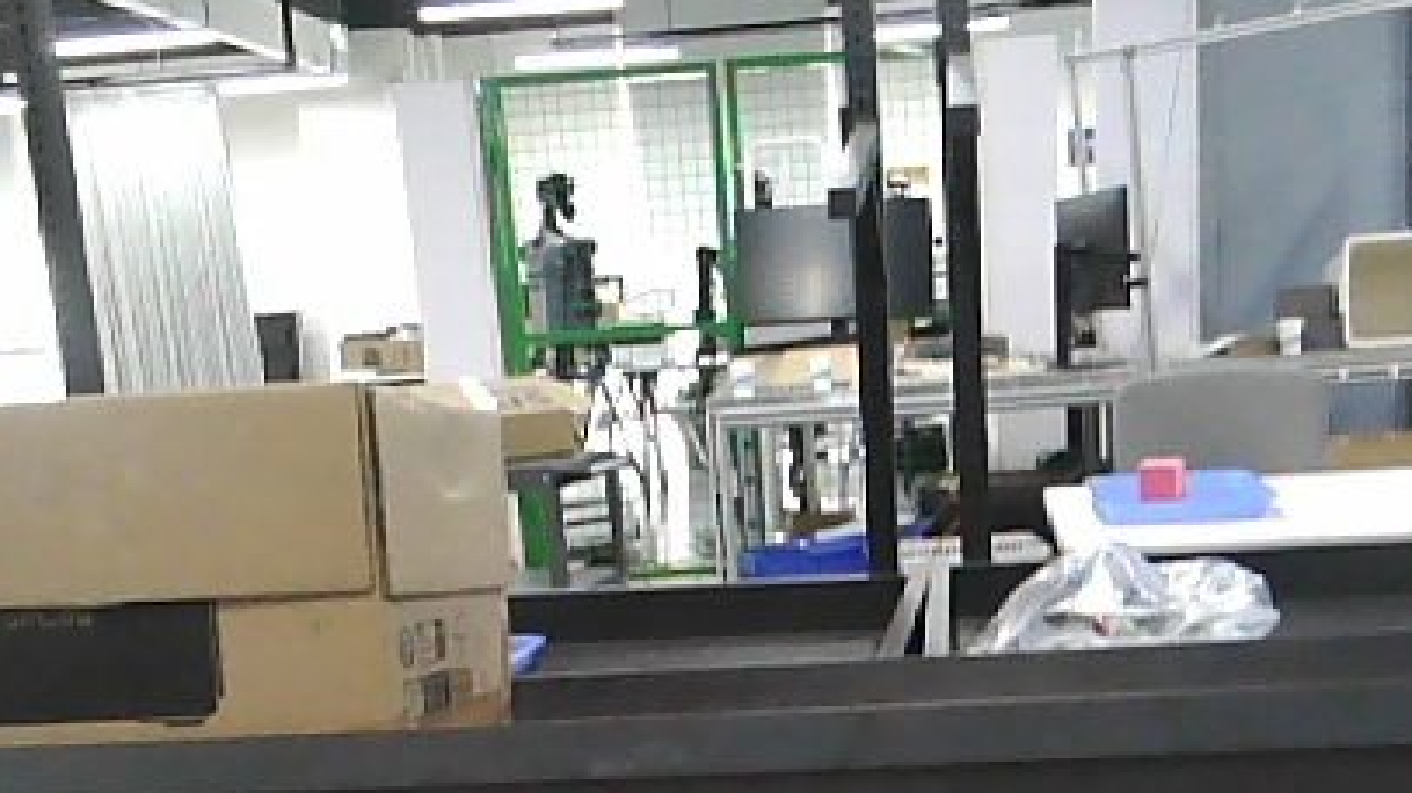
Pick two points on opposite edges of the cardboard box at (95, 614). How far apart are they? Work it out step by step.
Actual size ≈ 21.1 cm
Edges: (84, 401), (102, 738)
Size in pixels = √((102 − 84)² + (738 − 401)²) = 337 px
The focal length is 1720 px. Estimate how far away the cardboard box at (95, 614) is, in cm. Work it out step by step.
Distance from the camera = focal length × actual size ÷ size in pixels = 1720 × 21.1 ÷ 337 = 107.7 cm
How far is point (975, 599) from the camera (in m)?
1.89
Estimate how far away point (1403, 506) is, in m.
2.18
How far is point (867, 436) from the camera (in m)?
1.91
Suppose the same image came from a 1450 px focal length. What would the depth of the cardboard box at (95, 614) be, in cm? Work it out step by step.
Distance from the camera = focal length × actual size ÷ size in pixels = 1450 × 21.1 ÷ 337 = 90.8 cm
